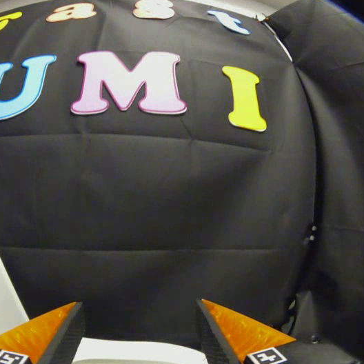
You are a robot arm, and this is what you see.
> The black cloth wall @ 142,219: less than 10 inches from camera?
No
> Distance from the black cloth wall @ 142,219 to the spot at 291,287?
28.8 inches
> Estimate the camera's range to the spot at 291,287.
31.5 inches
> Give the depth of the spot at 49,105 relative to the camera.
23.5 inches
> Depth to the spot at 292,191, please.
32.2 inches
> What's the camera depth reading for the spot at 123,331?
22.5 inches
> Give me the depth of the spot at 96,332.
21.3 inches
